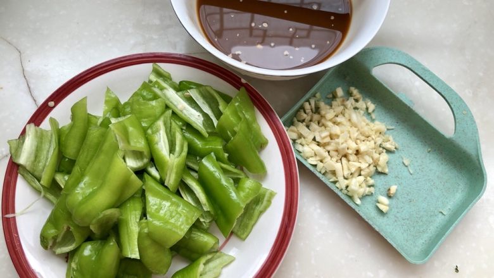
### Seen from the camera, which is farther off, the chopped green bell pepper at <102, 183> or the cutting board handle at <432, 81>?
cutting board handle

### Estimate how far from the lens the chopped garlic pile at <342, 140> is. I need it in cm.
51.2

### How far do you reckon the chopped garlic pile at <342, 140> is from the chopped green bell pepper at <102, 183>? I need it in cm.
18.7

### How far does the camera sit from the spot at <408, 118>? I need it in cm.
53.7

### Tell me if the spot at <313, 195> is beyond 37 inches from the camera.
No

